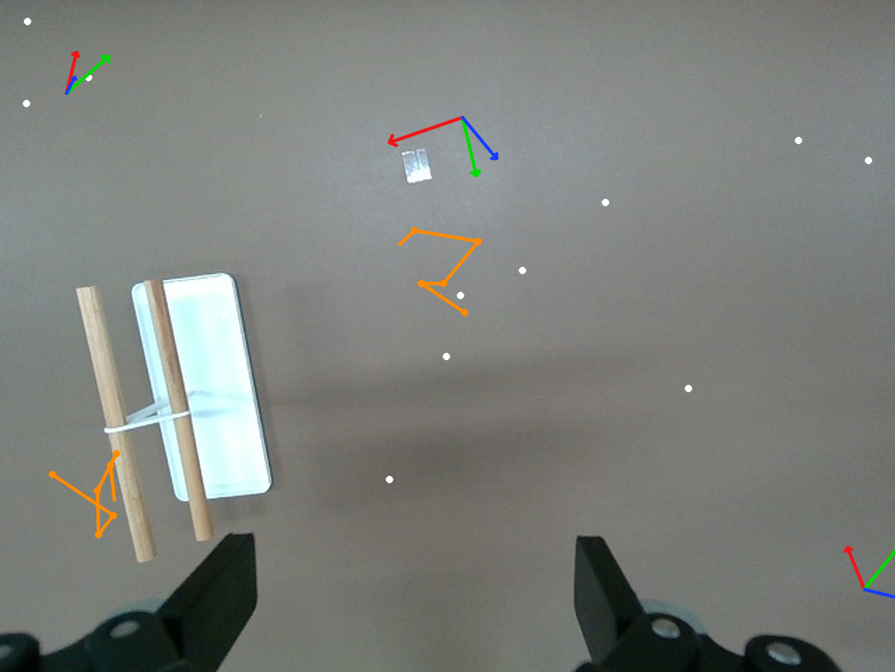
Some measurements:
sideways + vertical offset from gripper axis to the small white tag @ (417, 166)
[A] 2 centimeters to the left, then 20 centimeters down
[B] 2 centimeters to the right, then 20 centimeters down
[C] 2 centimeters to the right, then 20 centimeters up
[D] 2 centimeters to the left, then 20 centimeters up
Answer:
D
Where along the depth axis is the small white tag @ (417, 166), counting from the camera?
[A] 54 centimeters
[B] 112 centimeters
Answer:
A
